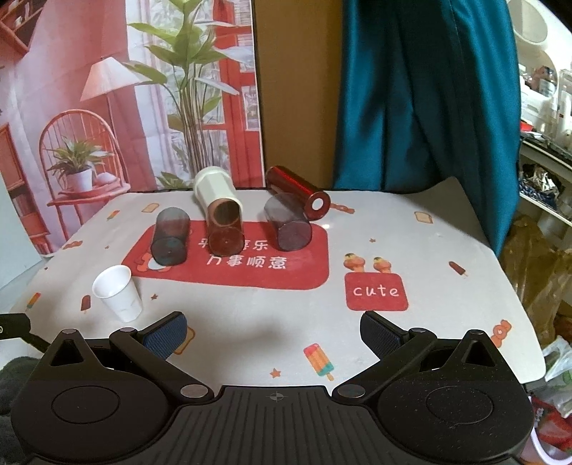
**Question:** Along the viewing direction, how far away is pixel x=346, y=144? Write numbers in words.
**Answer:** fifty-seven centimetres

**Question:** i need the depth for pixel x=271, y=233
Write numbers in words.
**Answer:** fifty centimetres

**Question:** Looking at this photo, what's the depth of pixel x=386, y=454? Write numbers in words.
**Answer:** three centimetres

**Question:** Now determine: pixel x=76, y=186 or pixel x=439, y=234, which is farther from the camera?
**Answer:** pixel x=76, y=186

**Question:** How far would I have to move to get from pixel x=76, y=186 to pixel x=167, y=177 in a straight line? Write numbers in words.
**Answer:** thirty-six centimetres

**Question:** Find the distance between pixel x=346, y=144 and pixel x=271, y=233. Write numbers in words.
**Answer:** twenty-eight centimetres

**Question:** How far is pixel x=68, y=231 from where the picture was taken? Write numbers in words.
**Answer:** seventy-nine centimetres

